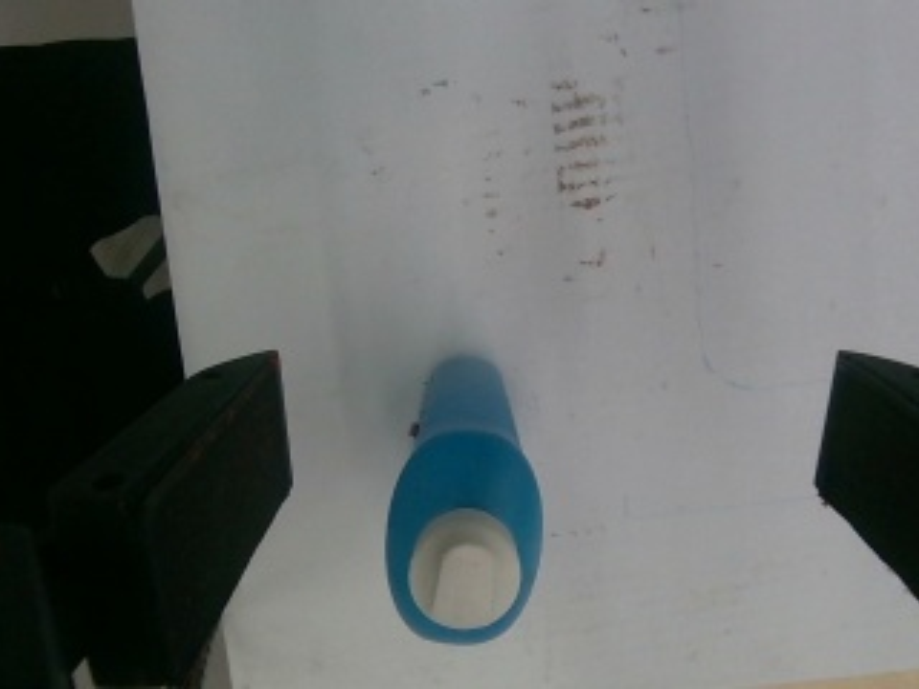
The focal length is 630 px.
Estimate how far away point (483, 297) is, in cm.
36.4
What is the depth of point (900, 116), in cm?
36.2
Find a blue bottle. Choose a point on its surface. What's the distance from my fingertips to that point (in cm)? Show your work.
Where the fingertips would meet: pixel (542, 380), depth ≈ 11.2 cm
Blue bottle: pixel (460, 546), depth ≈ 17.2 cm
Ahead = object depth - fingertip depth = 17.2 - 11.2 = 6.0 cm
Right of the fingertips ≈ -1.8 cm
Down from the fingertips ≈ 4.9 cm
Distance = sqrt(ahead^2 + right^2 + down^2) = sqrt(6.0^2 + (-1.8)^2 + 4.9^2) = 8.0 cm
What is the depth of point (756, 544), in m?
0.389
